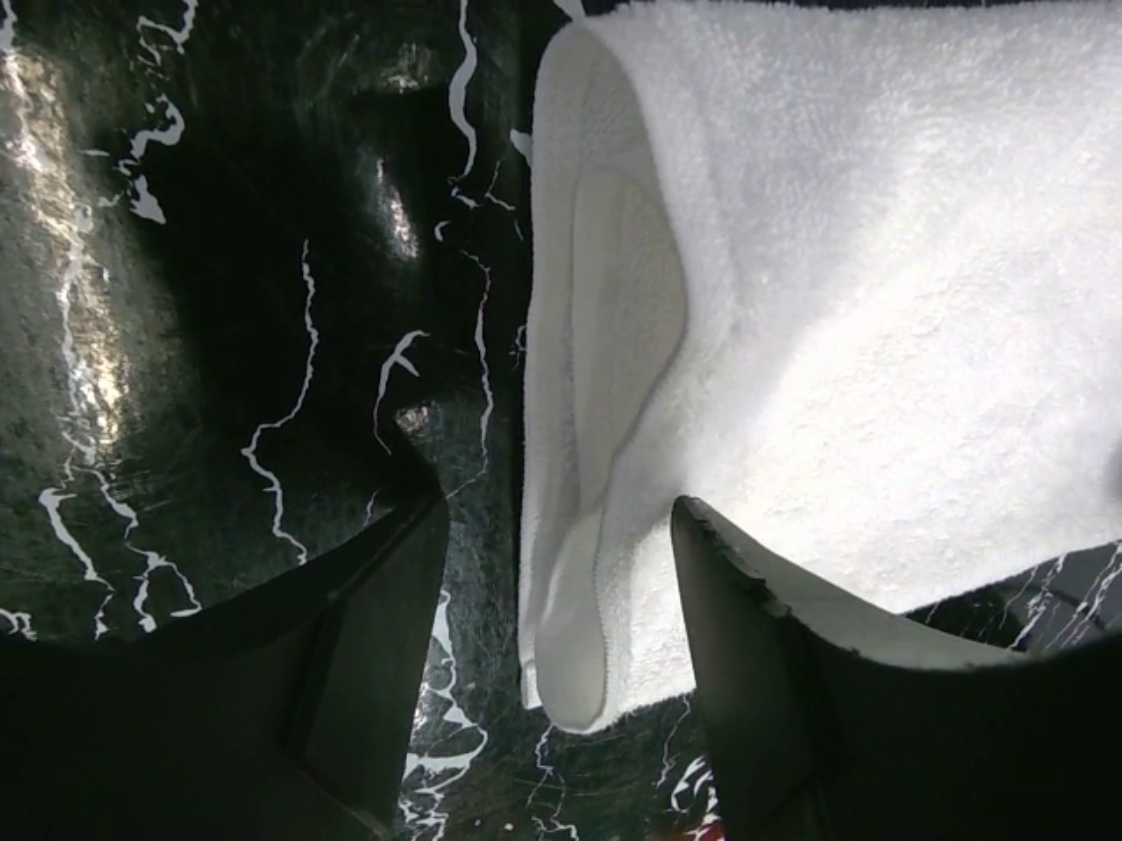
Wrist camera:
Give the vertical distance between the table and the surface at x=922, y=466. 18 mm
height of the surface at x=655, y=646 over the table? 23 mm
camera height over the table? 120 mm
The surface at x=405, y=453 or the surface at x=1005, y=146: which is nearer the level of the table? the surface at x=405, y=453
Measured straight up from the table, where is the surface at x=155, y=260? 0 mm
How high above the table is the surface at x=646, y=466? 25 mm
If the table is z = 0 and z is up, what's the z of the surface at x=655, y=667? 23 mm
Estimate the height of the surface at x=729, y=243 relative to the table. 30 mm
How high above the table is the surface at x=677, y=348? 28 mm
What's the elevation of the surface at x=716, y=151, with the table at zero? 26 mm
